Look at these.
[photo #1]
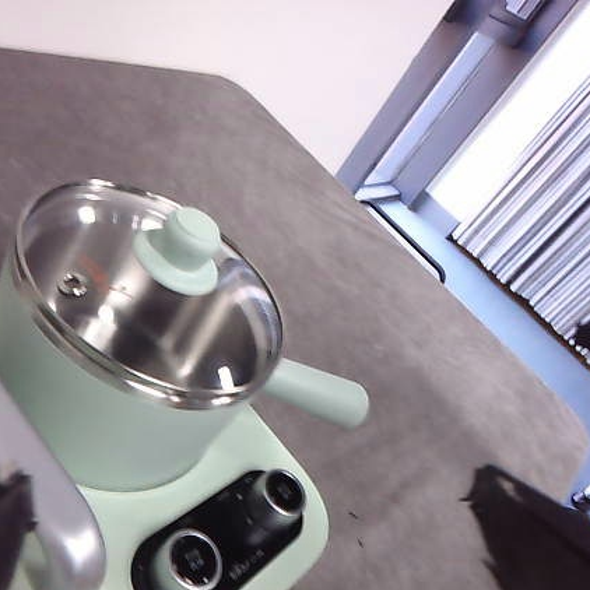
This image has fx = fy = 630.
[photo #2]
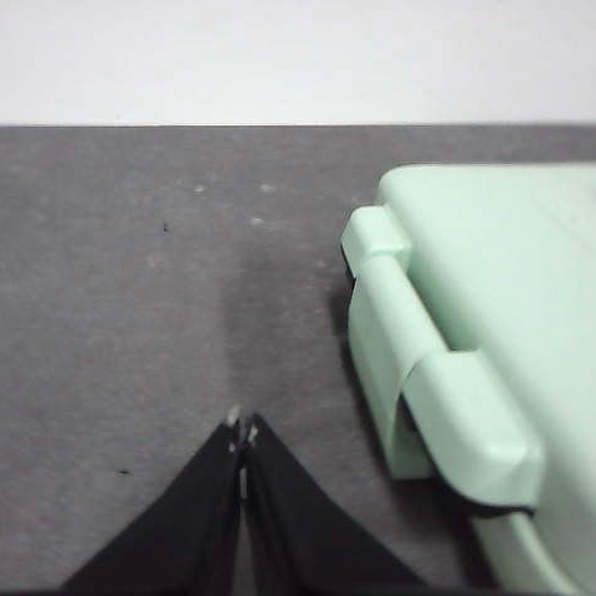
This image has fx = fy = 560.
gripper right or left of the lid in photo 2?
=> left
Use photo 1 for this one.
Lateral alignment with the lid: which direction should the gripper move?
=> left
